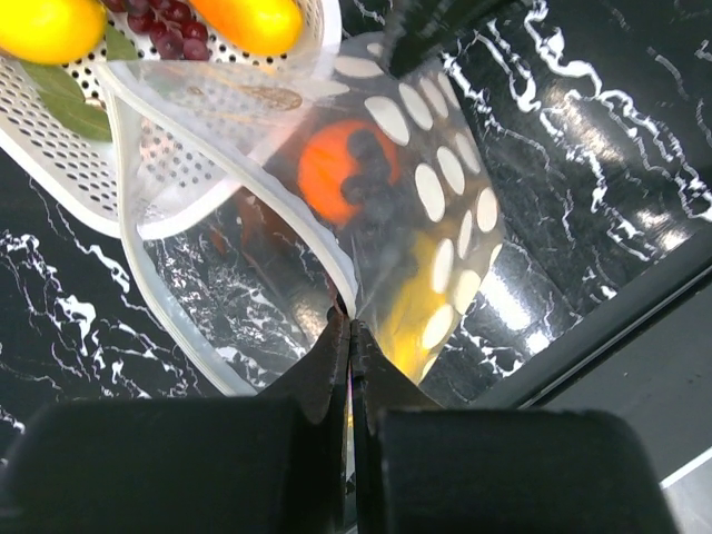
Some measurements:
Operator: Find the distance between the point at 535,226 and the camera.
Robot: around 37.1 centimeters
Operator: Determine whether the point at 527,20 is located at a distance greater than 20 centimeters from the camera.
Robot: yep
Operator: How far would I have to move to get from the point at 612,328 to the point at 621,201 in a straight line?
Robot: around 11.0 centimeters
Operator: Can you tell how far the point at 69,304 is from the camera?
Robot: around 39.6 centimeters
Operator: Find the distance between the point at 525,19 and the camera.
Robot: around 35.4 centimeters
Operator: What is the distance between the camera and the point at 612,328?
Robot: around 37.7 centimeters
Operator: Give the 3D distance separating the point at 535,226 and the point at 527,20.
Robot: around 17.0 centimeters
